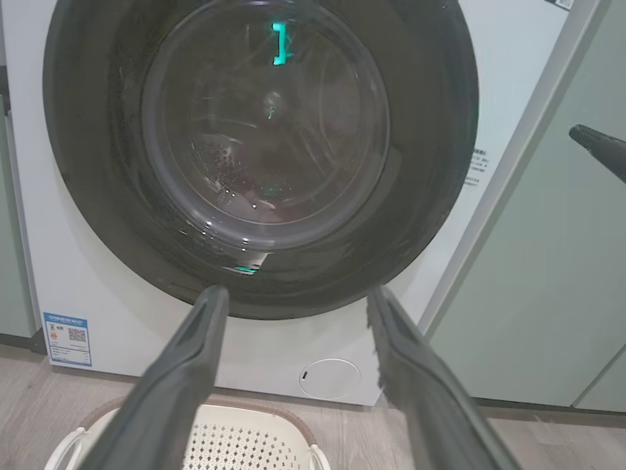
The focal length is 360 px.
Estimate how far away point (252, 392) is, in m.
0.690
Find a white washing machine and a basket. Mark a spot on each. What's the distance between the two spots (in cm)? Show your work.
White washing machine: pixel (246, 138), depth ≈ 46.9 cm
Basket: pixel (255, 464), depth ≈ 53.1 cm
Gap in the image plane ≈ 46.6 cm
Depth gap = 53.1 − 46.9 = 6.2 cm
Straight-line distance = √(gap in the image plane² + depth gap²) = √(46.6² + 6.2²) = 47.0 cm
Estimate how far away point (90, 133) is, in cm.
40.3
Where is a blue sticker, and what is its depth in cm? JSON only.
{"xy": [66, 328], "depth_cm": 57.5}
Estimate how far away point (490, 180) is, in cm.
47.5
